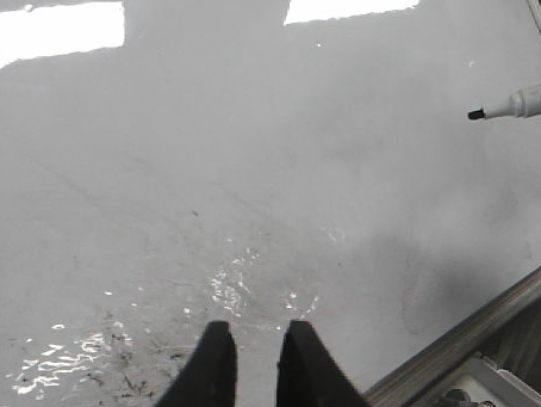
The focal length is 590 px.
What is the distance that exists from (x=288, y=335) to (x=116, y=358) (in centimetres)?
16.5

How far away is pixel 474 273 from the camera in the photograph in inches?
16.63

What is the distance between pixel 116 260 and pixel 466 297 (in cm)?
25.6

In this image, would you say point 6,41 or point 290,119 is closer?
point 6,41

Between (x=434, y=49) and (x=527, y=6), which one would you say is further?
(x=527, y=6)

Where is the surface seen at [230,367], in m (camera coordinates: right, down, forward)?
(-0.006, 0.026, 0.094)

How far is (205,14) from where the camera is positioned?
325 millimetres

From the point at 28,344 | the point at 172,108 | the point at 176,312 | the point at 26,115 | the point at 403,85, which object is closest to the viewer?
the point at 28,344

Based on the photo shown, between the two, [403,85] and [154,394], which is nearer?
[154,394]

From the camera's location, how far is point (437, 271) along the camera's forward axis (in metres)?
0.398

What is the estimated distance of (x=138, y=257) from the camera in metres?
0.268

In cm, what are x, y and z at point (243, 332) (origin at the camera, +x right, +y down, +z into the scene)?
(-1.3, 6.4, 29.3)

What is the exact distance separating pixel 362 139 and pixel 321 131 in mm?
36

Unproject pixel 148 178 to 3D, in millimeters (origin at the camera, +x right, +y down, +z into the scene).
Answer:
(-59, -12, 280)

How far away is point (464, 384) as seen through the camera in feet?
1.957

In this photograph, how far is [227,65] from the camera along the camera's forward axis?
0.328m

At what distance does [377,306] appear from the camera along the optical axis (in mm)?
355

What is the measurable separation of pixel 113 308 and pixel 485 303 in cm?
27.7

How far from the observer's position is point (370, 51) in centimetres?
40.7

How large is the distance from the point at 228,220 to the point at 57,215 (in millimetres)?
88

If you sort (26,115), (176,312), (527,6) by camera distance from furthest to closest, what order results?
(527,6), (176,312), (26,115)

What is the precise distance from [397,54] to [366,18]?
0.116 feet

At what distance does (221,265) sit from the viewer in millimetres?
294
